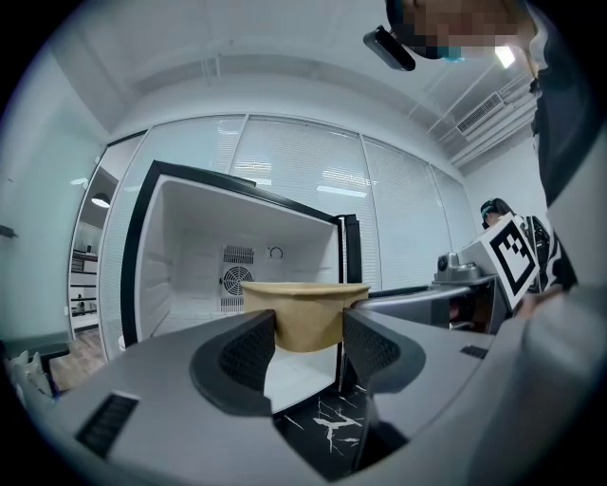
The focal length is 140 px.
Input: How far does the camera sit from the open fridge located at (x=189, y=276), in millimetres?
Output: 301 millimetres
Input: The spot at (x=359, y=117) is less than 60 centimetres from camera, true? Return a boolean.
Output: false
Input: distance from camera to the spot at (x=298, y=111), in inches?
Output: 42.5 inches
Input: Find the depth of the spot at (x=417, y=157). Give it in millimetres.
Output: 1327 millimetres
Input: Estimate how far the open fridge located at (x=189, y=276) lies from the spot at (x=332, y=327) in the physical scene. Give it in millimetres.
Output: 380 millimetres
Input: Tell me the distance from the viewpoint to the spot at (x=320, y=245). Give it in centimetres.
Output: 39.1 centimetres
